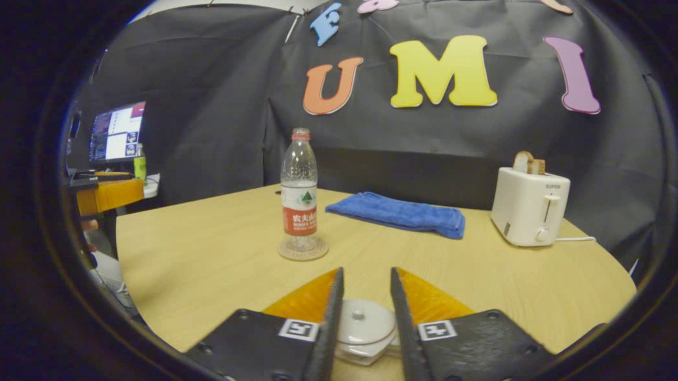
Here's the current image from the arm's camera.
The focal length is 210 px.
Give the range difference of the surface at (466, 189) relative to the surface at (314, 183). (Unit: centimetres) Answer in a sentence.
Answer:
The distance from the camera to the surface at (466, 189) minus the distance to the surface at (314, 183) comes out to 20.2 cm.
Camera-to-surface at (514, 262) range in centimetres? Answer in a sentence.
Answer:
From where the picture was taken, the surface at (514, 262) is about 23.2 cm away.
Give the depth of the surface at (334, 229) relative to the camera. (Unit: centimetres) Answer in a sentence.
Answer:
Along the camera's viewing axis, the surface at (334, 229) is 44.3 cm out.
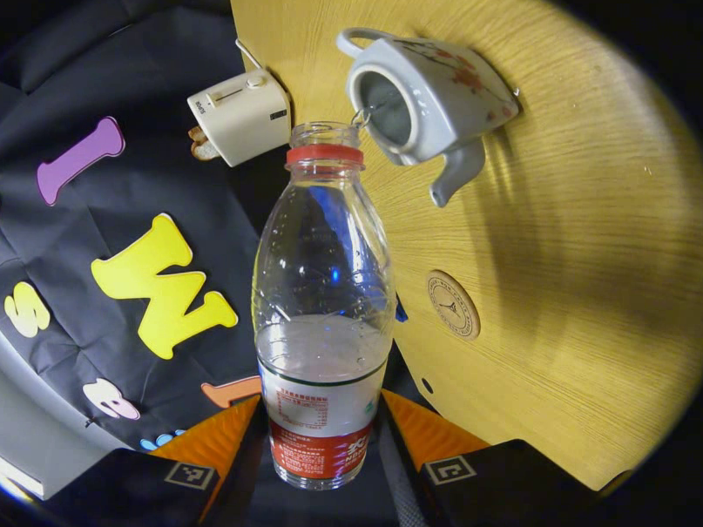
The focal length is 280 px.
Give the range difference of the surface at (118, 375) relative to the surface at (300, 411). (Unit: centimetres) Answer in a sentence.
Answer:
The distance from the camera to the surface at (118, 375) minus the distance to the surface at (300, 411) comes out to 48.6 cm.
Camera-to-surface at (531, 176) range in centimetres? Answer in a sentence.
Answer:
From where the picture was taken, the surface at (531, 176) is about 14.2 cm away.
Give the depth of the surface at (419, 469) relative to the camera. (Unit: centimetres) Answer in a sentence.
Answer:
Along the camera's viewing axis, the surface at (419, 469) is 6.5 cm out.
